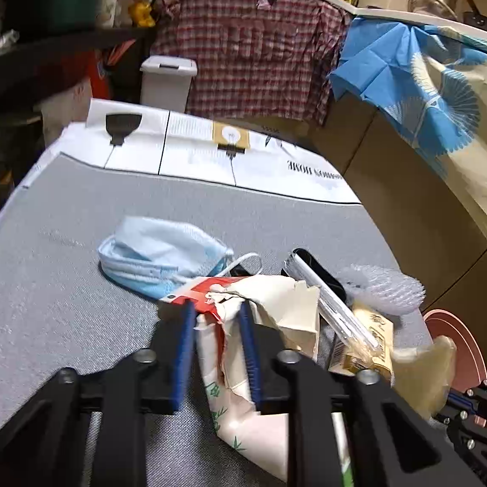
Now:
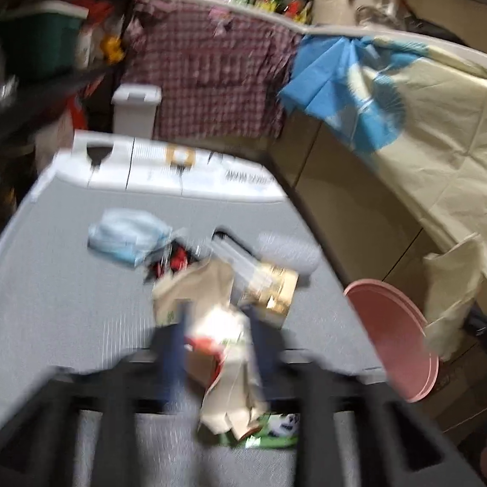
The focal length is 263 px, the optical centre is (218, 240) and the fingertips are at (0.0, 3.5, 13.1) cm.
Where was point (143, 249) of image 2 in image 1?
[190, 278]
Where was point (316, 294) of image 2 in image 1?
[409, 344]
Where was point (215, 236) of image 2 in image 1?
[291, 260]
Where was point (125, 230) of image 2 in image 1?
[160, 248]
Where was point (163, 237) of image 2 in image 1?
[220, 262]
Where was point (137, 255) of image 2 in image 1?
[178, 288]
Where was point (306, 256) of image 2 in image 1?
[411, 297]
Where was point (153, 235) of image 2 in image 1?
[202, 257]
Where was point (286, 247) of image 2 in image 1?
[395, 289]
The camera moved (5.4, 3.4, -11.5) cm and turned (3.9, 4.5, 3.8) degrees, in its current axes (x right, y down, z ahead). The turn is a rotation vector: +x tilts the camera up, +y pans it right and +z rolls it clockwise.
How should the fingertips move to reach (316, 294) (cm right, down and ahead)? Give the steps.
Match in image 1: (409, 344)
Lens distortion: too large to triangulate
Estimated depth ≈ 32.1 cm
Right of the camera ≈ 12.8 cm
Down from the camera ≈ 7.0 cm
Offset = (right, down, depth) − fingertips = (12.8, 7.0, 32.1) − (0.0, 3.5, 13.1) = (12.8, 3.5, 19.0) cm
Between the fingers? no
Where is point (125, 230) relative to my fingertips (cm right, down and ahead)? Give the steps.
Match in image 1: (160, 248)
Lens distortion: small
Corrected for the turn = (160, 248) rotated by (-3.9, -4.5, -3.8) degrees = (139, 271)
Parallax in y = 271 − 230 = 41 px
Pixels from centre = 271 − 240 = 31 px
Depth = (focal length × move down − pixels from centre × move ahead) / parallax = (263 × 3.4 − 31 × (-11.5)) / 41 = (894.2 − (-356.5)) / 41 = 1250.7 / 41 = 30.5 cm
Right of the camera ≈ -11.3 cm
Down from the camera ≈ -1.2 cm
Offset = (right, down, depth) − fingertips = (-11.3, -1.2, 30.5) − (0.0, 3.5, 13.1) = (-11.3, -4.7, 17.4) cm
Between the fingers? no
